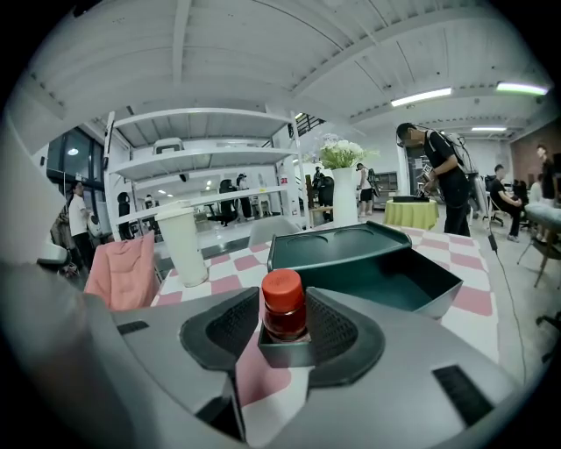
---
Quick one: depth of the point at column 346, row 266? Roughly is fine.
0.2 m
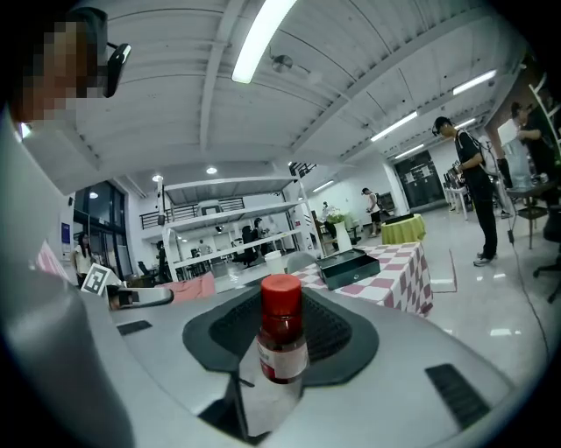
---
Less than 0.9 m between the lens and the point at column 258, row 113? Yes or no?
no
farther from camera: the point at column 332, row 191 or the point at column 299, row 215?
the point at column 332, row 191
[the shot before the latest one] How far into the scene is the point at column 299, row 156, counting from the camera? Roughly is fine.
1.5 m
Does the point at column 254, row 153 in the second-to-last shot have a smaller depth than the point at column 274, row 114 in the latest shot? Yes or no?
yes
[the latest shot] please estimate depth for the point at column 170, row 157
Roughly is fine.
1.8 m
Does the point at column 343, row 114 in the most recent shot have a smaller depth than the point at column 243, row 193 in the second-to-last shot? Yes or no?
no
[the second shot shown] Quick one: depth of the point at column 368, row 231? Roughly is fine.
4.3 m
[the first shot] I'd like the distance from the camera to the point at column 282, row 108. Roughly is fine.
1.9 m
